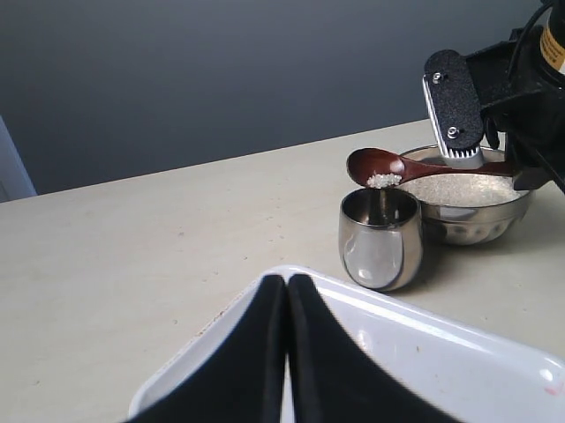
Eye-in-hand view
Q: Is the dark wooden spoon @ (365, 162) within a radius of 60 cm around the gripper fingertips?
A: Yep
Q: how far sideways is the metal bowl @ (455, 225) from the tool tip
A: Right: 16.4 cm
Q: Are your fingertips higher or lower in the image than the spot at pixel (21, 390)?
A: Higher
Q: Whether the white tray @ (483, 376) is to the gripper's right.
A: Yep
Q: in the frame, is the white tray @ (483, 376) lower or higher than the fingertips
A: Lower
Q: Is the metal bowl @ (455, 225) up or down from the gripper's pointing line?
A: Down
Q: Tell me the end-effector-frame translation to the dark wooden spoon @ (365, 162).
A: Right: 8.6 cm, down: 5.7 cm, forward: 33.1 cm
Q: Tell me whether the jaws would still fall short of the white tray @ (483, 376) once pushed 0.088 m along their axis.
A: Yep
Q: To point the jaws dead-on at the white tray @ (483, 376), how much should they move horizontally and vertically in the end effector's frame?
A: Right: 14.4 cm, down: 16.4 cm
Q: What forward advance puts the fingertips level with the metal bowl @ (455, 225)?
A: About 27.6 cm
